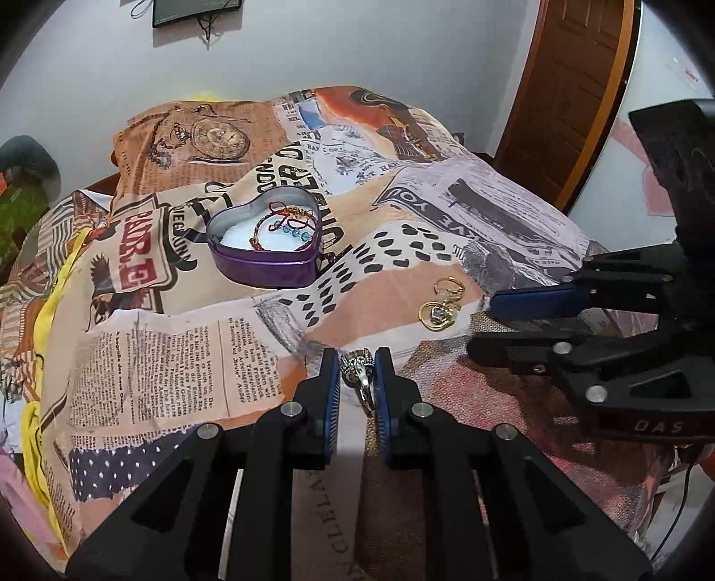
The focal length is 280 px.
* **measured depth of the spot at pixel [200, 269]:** 21.6 cm
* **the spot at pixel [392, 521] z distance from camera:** 7.2 cm
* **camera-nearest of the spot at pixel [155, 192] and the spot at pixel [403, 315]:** the spot at pixel [403, 315]
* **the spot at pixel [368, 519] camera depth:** 7.4 cm
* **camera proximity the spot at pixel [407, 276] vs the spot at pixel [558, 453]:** the spot at pixel [558, 453]
